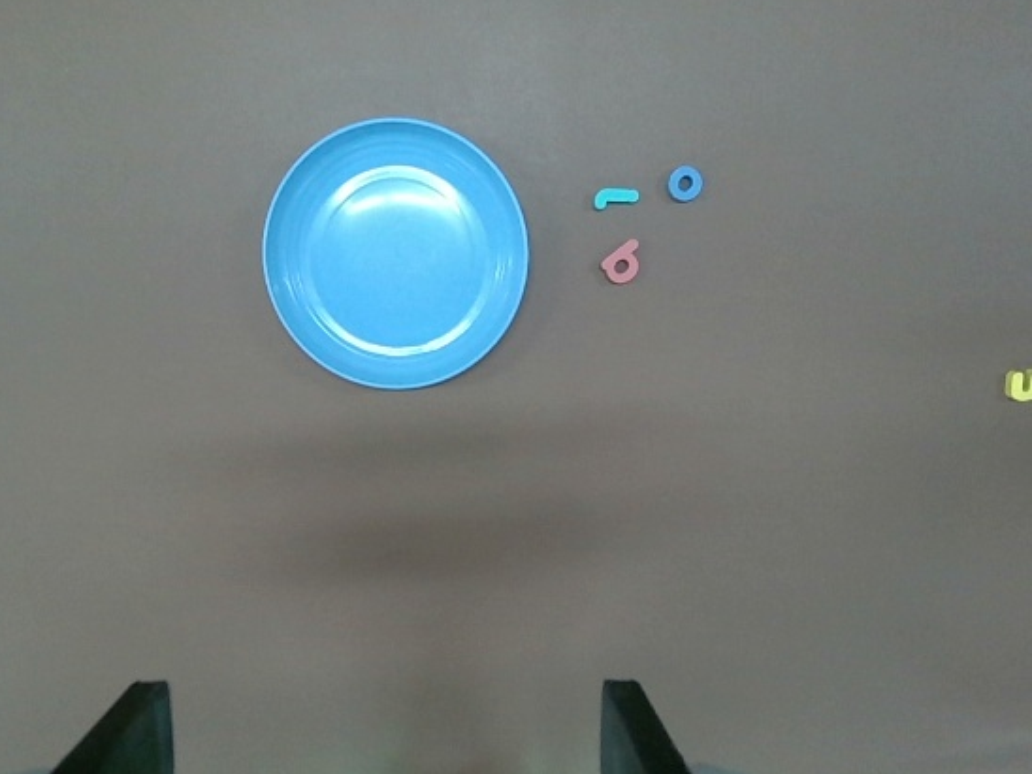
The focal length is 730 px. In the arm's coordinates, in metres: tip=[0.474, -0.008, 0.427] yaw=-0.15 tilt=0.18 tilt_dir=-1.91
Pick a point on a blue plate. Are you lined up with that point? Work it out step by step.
Blue plate: pixel (394, 241)
Spot straight below the gripper: (439, 358)
Gap right in the picture ≈ -0.033 m
Gap up in the picture ≈ 0.088 m
Picture right, in the arm's axes = (cos(yaw), sin(yaw)) = (cos(-0.15), sin(-0.15)) = (0.989, -0.149)
Picture up, in the arm's axes = (-sin(yaw), cos(yaw)) = (0.149, 0.989)
Move = gap right × picture right + gap up × picture up = -0.033 × (0.989, -0.149) + 0.088 × (0.149, 0.989) = (-0.020, 0.092) m
New position = tip + move = (0.474, -0.008) + (-0.020, 0.092) = (0.454, 0.084) m
Length of the move = √((-0.020)² + 0.092²) = 0.094 m
Lined up (within 0.02 m)? 0.094 ≥ 0.02, so no
